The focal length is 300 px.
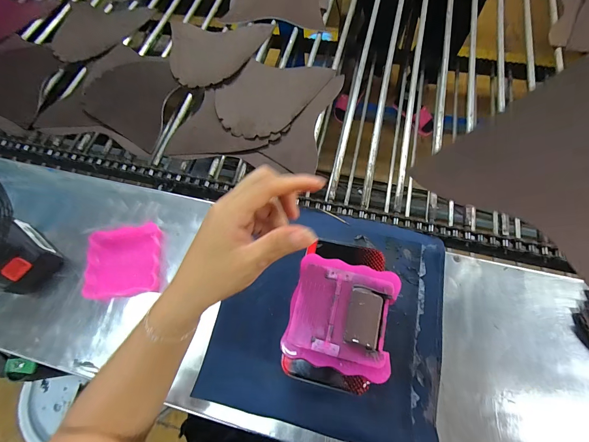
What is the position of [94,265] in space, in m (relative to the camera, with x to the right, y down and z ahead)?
(-0.312, 0.069, 0.462)

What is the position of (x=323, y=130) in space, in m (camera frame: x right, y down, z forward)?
(0.058, -0.179, 0.587)

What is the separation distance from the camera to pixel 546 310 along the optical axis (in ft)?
1.351

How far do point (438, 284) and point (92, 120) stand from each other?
0.720 meters

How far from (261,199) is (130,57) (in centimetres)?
68.0

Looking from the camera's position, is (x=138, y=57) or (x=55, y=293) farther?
(x=138, y=57)

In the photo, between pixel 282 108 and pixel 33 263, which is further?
pixel 282 108

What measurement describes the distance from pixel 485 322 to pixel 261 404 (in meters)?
0.325

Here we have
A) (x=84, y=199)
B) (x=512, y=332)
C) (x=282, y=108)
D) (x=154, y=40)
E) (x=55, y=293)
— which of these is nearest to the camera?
(x=512, y=332)

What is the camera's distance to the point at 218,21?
2.406 ft

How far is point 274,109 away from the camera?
0.595 m

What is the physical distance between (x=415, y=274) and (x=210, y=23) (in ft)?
2.466

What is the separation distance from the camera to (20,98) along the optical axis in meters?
0.662

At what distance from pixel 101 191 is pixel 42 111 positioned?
0.323 meters

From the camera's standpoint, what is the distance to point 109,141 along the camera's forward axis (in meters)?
0.587

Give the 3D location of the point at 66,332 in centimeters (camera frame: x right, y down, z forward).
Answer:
(-33.3, 16.3, 43.2)

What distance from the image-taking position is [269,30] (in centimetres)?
69.9

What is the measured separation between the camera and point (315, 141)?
0.561m

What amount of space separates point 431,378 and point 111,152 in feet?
2.187

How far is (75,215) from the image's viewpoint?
51.0 cm

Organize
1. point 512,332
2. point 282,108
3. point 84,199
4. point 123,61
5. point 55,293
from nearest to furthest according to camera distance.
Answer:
point 512,332 < point 55,293 < point 84,199 < point 282,108 < point 123,61

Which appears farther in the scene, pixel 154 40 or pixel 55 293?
pixel 154 40

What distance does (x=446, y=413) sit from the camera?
0.373 m
